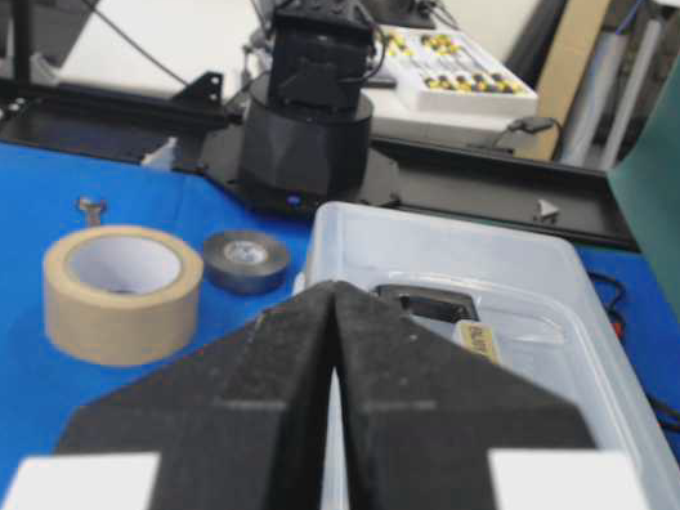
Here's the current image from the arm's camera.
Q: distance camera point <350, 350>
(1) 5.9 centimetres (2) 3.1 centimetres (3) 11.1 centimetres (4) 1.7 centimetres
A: 3
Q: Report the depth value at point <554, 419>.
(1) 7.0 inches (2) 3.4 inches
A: 2
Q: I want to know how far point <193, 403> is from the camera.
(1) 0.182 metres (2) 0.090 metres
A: 2
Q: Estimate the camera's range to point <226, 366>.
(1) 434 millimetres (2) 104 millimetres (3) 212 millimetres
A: 2
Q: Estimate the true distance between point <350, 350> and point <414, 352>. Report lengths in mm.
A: 8 millimetres
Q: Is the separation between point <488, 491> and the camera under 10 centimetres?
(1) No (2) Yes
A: 2
